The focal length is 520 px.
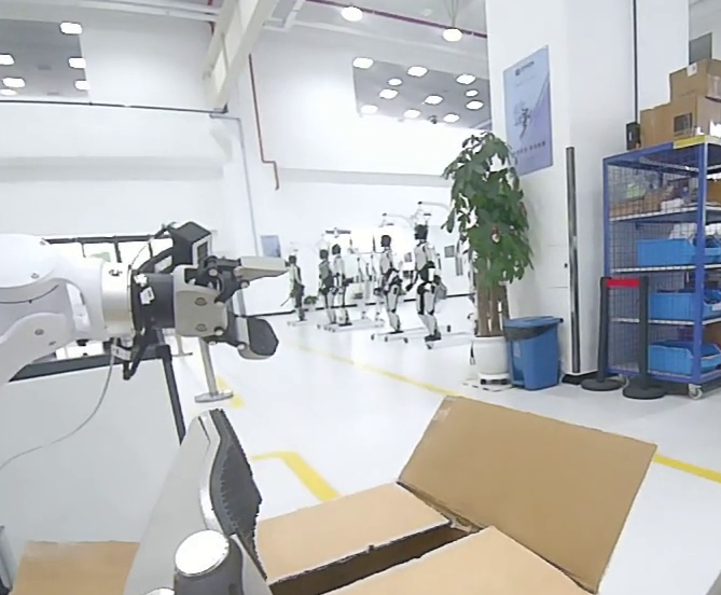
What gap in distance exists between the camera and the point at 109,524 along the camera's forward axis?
3.453 feet

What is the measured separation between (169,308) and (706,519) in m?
1.95

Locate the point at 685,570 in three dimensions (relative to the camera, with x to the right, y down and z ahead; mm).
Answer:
(995, 868, 1391)

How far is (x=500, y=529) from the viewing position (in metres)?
0.42

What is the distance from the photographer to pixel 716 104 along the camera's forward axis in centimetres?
248.4

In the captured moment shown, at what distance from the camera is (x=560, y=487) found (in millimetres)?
398

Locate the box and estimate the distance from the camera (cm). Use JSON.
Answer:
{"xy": [438, 590], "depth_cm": 35.3}

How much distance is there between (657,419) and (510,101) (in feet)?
6.79

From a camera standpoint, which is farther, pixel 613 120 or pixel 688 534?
pixel 613 120

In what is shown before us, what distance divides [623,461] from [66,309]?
519 millimetres

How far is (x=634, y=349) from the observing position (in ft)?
10.23

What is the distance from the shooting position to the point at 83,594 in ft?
1.41

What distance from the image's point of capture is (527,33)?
2.92m

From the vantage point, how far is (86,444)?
103.0 centimetres

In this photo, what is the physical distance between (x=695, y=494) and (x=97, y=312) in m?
2.15

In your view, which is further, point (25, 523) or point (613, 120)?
point (613, 120)

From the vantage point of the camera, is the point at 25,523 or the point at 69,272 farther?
the point at 25,523

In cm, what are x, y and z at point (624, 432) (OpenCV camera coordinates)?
(137.9, 75.1, 253.5)
